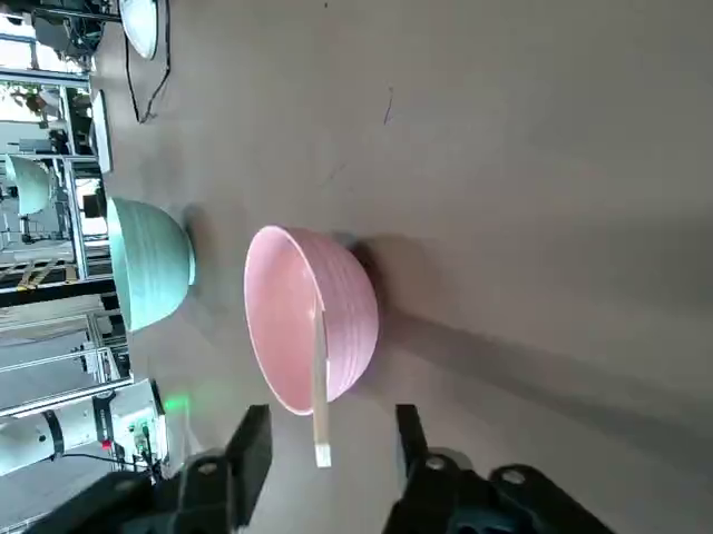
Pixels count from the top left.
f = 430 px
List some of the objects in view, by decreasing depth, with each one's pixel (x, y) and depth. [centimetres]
1. mint green bowl: [153, 258], 57.2 cm
2. pink bowl: [287, 270], 31.6 cm

